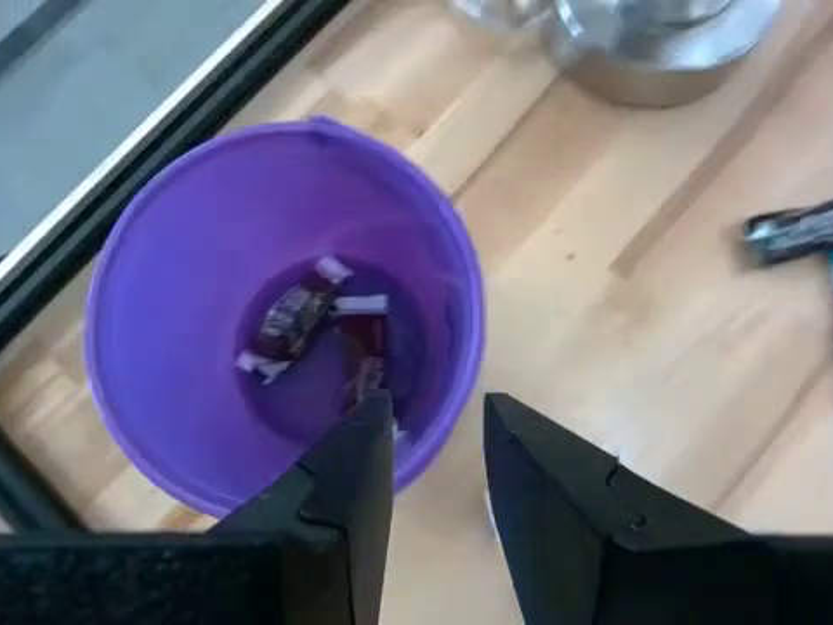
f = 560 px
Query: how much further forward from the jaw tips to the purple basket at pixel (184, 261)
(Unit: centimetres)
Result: It's 14.5 centimetres.
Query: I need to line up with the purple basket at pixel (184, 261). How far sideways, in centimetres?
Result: 10.1 centimetres left to line up with the purple basket at pixel (184, 261).
